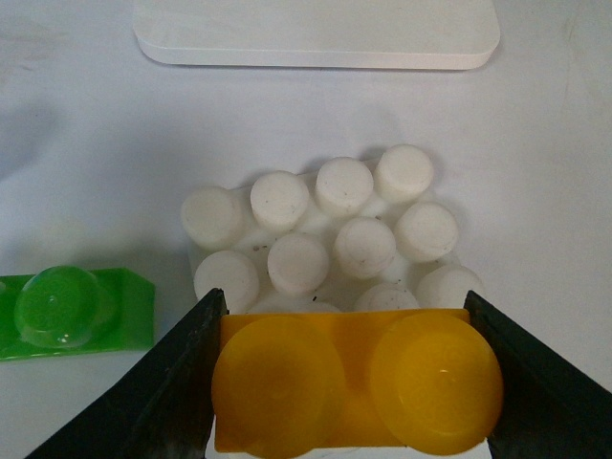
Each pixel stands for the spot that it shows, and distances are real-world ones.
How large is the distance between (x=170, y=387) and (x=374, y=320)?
0.147ft

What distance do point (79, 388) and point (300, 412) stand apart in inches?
5.28

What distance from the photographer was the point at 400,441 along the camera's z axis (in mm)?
79

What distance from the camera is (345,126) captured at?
223 mm

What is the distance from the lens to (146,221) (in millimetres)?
190

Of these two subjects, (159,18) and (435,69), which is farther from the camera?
(435,69)

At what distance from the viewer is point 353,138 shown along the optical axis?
220mm

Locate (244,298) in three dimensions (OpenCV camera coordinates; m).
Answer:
(-0.024, 0.026, 0.154)

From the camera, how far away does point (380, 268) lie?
0.17 meters

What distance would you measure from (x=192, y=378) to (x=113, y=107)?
19.1 cm

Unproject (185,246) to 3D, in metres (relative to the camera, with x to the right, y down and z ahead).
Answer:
(-0.058, 0.005, 0.186)

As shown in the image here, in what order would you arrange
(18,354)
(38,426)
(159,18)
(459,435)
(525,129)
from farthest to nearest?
(525,129) > (159,18) > (38,426) > (18,354) > (459,435)

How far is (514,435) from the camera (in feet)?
0.26

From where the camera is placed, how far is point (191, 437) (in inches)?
2.99

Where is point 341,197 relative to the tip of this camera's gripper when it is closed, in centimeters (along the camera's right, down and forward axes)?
(0.6, -3.5, 7.0)

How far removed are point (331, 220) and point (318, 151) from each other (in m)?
0.05

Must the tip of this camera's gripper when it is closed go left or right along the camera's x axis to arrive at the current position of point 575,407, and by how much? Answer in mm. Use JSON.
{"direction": "right", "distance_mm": 35}

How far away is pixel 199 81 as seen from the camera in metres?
0.22

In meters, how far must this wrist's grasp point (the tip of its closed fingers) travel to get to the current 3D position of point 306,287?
0.06

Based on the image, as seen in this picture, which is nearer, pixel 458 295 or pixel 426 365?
pixel 426 365

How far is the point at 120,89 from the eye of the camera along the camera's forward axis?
0.22m

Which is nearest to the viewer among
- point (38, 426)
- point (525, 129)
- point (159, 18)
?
point (38, 426)

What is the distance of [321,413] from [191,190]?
0.15 meters

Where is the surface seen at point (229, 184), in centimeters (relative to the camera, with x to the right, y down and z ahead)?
(-4.0, -2.7, 20.2)

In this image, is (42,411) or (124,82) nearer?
(42,411)

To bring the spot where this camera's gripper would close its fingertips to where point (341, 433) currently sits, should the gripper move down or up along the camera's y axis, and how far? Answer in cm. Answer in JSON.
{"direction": "down", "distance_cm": 2.3}

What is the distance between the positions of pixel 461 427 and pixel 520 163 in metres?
0.20
